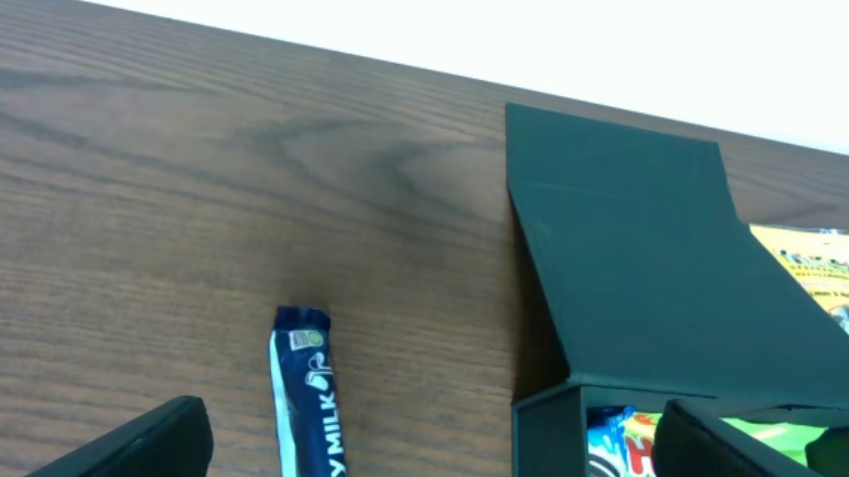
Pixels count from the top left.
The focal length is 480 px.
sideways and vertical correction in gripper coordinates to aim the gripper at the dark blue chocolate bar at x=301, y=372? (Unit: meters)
0.066 m to the left; 0.095 m down
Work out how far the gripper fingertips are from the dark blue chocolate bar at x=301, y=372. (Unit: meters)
0.173 m
